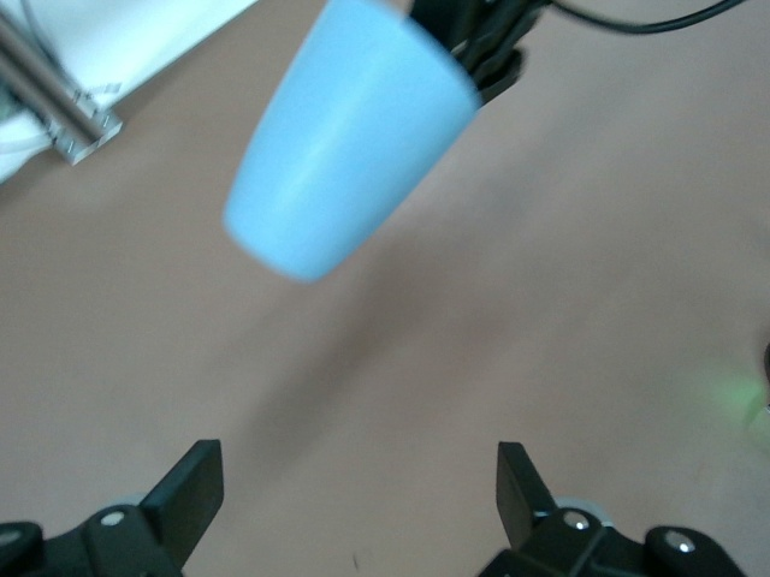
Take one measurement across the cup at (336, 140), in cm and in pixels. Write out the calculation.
Real size ≈ 11.4 cm
Edges: (272, 98), (411, 191)
Apparent size = √((411 - 272)² + (191 - 98)²) = 167 px
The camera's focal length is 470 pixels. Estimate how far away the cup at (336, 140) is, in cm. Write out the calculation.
Depth = focal length · real size / apparent size = 470 · 11.4 / 167 = 32.1 cm
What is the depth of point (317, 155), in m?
0.299
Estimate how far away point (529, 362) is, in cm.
65.7
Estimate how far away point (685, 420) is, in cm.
67.1
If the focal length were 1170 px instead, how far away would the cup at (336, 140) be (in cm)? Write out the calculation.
Depth = focal length · real size / apparent size = 1170 · 11.4 / 167 = 79.9 cm
